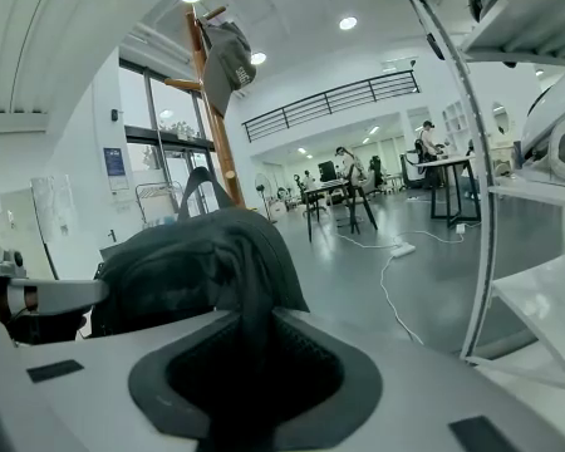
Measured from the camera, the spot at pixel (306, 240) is 2.99 meters away.
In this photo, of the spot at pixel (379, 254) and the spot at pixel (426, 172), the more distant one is the spot at pixel (426, 172).
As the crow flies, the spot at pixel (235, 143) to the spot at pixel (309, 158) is 2.37 meters.
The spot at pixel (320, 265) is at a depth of 2.03 meters.
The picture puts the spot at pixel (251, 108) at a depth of 5.59 meters.
